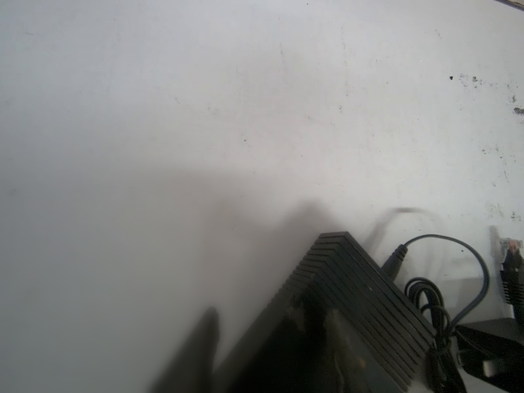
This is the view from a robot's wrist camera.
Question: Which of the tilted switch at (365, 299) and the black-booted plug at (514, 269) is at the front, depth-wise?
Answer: tilted switch

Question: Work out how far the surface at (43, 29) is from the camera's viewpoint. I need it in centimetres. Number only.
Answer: 12.4

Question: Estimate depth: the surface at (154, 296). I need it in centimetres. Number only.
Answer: 10.9

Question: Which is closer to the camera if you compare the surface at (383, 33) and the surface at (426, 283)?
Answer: surface at (426, 283)

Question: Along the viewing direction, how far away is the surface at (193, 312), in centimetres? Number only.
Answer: 11.1

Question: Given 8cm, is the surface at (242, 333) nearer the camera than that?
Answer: no

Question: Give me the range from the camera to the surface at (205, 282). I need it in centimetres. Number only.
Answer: 11.4

